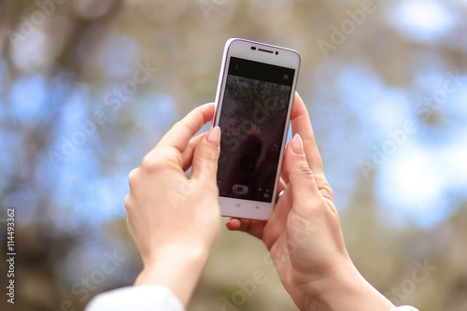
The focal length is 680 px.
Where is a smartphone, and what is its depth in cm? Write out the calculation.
Location: (253, 124)
Opposite edges: (244, 218), (259, 42)
Apparent size = sqrt((259 - 244)**2 + (218 - 42)**2) = 177 px
Real size ~ 13.8 cm
Depth = focal length * real size / apparent size = 680 * 13.8 / 177 = 53.0 cm
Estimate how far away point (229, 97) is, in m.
0.52
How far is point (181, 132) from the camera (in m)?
0.47
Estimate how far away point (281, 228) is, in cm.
54.4
